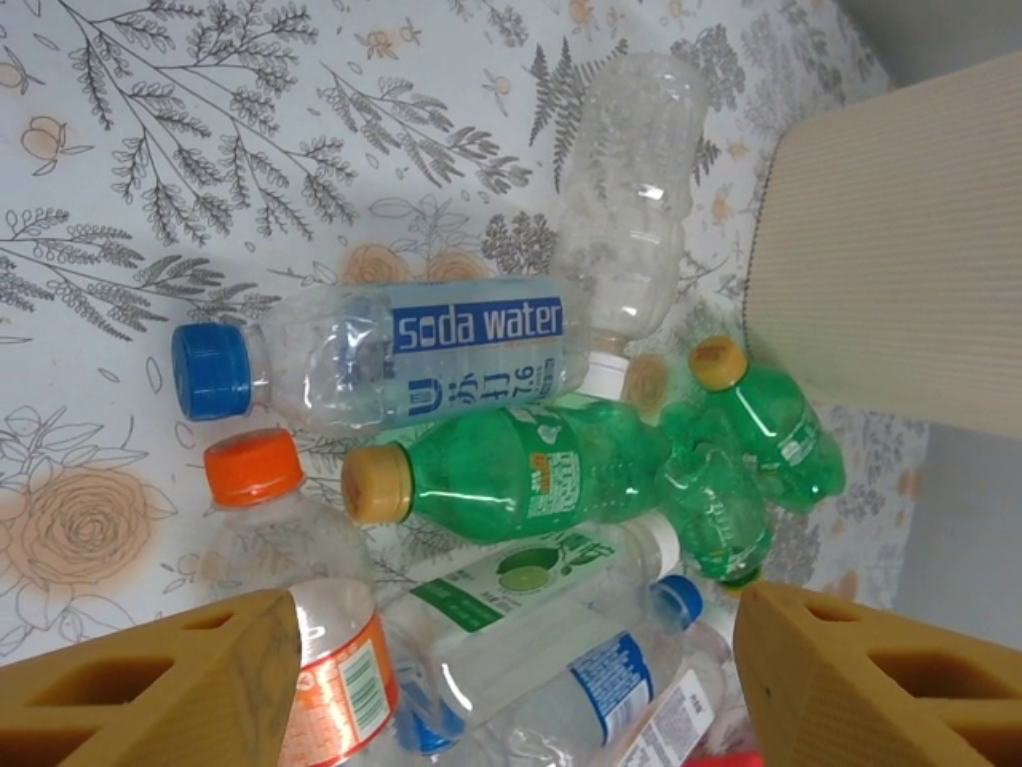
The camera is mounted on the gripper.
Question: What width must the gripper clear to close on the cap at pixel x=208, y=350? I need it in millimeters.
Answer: 25 mm

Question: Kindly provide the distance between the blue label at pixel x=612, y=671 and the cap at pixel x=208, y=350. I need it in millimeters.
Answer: 247 mm

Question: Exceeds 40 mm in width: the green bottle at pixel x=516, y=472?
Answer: Yes

